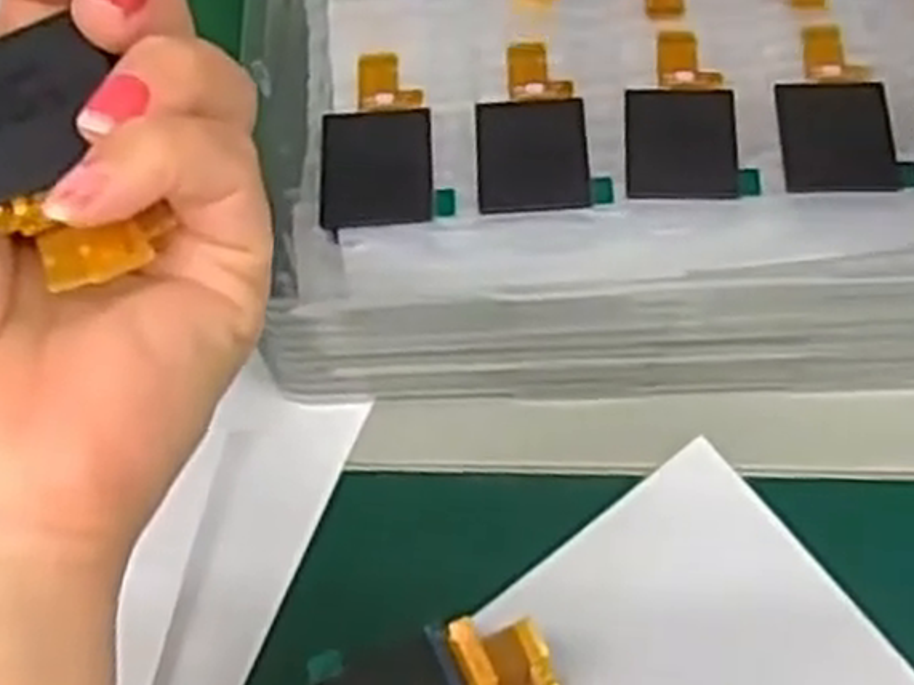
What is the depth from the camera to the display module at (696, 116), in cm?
31.3
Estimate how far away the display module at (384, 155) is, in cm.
31.2
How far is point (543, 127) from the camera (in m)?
0.311
